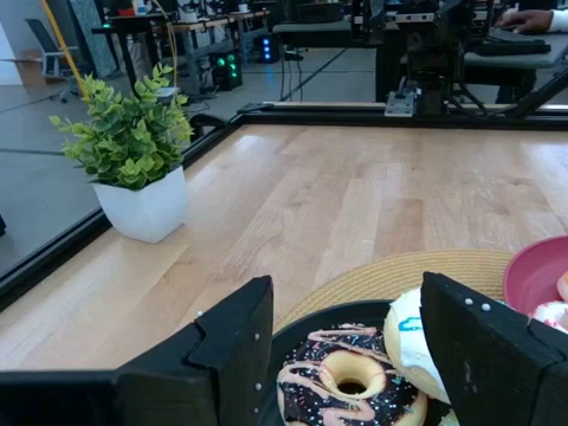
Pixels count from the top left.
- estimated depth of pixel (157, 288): 36.4 cm.
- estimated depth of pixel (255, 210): 47.5 cm.
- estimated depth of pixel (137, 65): 382.5 cm.
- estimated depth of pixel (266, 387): 23.8 cm.
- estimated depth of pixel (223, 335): 7.0 cm.
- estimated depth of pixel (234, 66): 396.2 cm.
